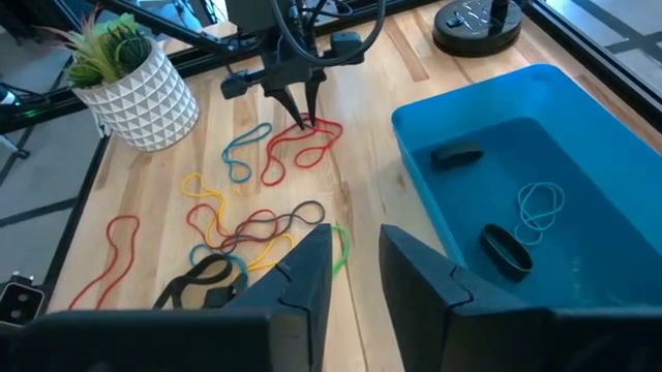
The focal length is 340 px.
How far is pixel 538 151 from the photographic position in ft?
1.234

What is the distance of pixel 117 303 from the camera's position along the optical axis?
382 millimetres

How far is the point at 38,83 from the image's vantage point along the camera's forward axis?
2817 millimetres

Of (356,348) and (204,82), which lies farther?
(204,82)

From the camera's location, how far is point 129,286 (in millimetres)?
392

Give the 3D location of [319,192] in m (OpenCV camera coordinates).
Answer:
(-0.013, 0.010, 0.412)

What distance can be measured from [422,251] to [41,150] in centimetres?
287.2

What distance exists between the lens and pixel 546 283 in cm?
29.4

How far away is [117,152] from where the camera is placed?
55.6 cm

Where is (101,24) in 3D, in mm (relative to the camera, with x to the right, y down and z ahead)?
(-302, -212, 442)

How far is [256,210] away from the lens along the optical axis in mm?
419

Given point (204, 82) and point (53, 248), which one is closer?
point (53, 248)

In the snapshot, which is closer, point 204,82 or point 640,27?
point 204,82

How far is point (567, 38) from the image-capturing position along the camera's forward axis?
46.0 centimetres

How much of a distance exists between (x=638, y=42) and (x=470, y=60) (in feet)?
5.889

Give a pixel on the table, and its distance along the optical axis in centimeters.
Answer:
(357,155), 43.4 centimeters

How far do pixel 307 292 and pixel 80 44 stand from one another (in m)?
0.513

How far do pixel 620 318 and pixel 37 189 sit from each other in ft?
8.524
